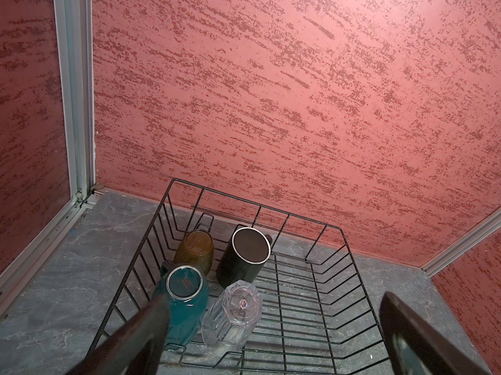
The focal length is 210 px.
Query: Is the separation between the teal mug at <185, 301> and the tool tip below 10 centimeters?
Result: No
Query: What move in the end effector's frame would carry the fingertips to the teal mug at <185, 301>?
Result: Left: 11.5 centimeters / down: 16.3 centimeters / forward: 11.9 centimeters
